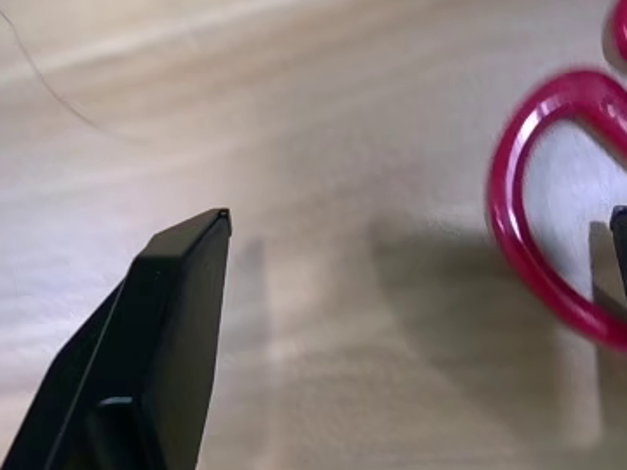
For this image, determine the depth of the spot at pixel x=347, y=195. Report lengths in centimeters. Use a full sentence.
Measured from the camera, the spot at pixel x=347, y=195 is 15.0 cm away.

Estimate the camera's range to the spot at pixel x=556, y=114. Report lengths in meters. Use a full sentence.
From the lens, the spot at pixel x=556, y=114 is about 0.135 m away.

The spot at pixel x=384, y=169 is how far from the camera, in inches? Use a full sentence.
The estimated depth of the spot at pixel x=384, y=169 from the camera is 5.8 in.

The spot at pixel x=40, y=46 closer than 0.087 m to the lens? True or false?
False

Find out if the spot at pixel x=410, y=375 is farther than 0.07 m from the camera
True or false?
True

